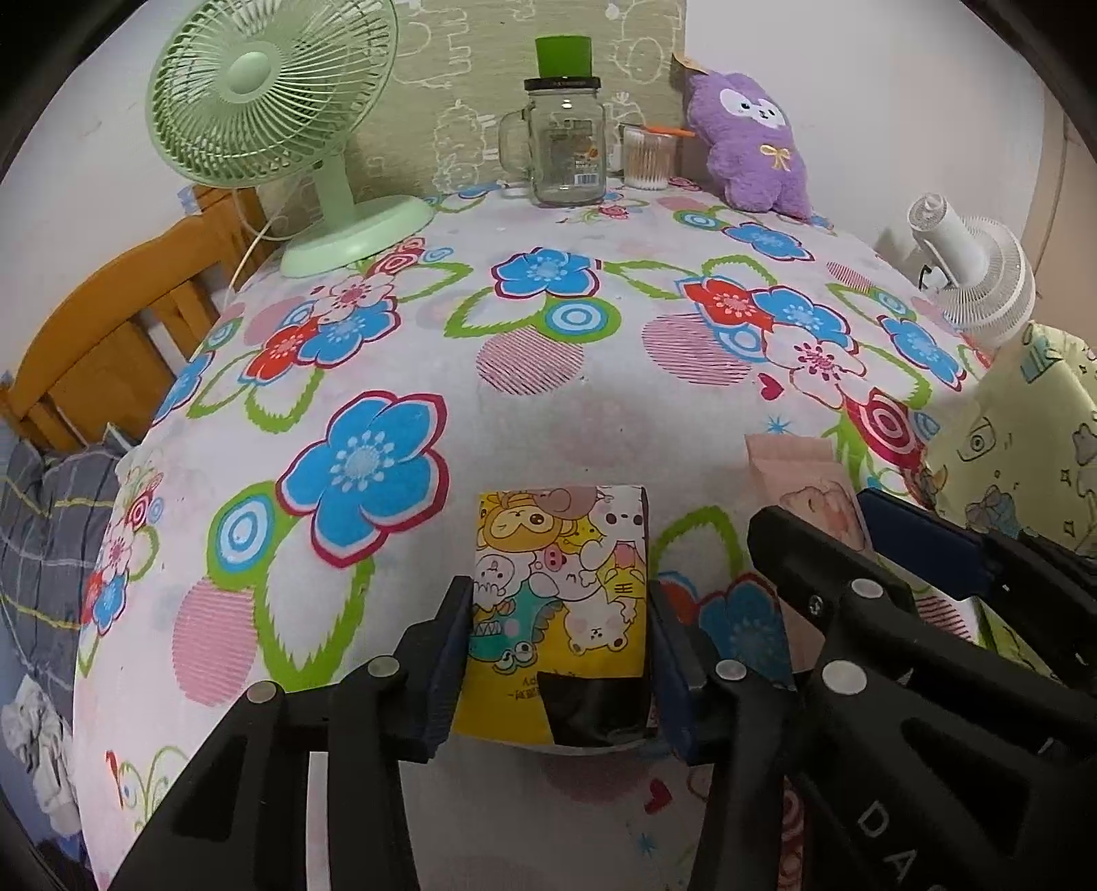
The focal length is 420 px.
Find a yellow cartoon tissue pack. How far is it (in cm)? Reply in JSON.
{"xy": [561, 558], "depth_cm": 10.9}
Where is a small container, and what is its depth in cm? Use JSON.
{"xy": [645, 153], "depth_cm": 35.9}
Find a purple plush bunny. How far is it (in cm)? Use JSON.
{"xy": [755, 162], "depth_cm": 31.7}
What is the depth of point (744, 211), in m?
0.36
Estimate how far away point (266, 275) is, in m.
0.34
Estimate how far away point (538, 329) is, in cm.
21.9
